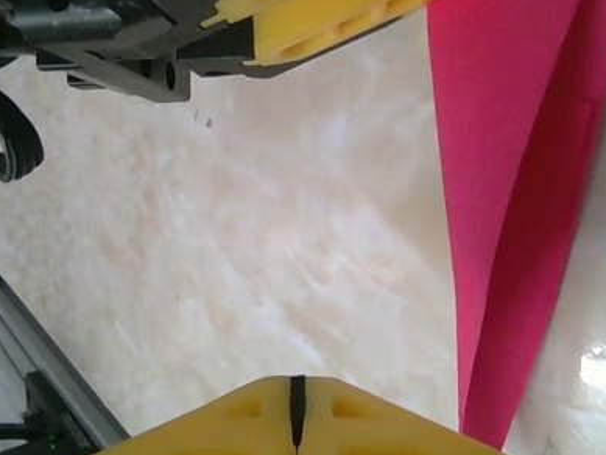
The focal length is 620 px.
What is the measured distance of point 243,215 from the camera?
215mm

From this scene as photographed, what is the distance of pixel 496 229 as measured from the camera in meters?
0.132

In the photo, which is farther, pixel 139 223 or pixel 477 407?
pixel 139 223

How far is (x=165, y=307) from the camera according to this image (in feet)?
0.908

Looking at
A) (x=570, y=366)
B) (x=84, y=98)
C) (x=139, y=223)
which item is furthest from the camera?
(x=84, y=98)

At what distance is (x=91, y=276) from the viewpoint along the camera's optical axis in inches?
13.82

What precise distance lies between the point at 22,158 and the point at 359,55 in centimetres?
8.7

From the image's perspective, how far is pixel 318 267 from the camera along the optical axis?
18.6 cm

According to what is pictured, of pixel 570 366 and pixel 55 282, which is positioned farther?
pixel 55 282

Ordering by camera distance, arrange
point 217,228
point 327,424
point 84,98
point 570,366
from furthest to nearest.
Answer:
point 84,98 > point 217,228 > point 570,366 > point 327,424

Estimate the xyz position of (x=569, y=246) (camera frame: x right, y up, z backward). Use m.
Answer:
(0.052, -0.004, -0.121)

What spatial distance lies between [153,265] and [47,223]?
6.38 inches

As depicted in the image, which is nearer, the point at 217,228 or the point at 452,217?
the point at 452,217

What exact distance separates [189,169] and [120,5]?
0.162 metres

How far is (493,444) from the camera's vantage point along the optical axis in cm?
14.1

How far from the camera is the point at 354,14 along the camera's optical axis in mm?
121

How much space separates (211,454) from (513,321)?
82mm

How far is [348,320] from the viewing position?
18.0 centimetres

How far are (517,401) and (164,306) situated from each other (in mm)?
179

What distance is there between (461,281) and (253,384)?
7.0 centimetres

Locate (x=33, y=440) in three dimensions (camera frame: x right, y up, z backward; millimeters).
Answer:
(-180, -141, -416)

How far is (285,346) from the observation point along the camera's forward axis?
0.206 metres

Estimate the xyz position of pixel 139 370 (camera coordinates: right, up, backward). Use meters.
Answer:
(-0.082, -0.071, -0.312)
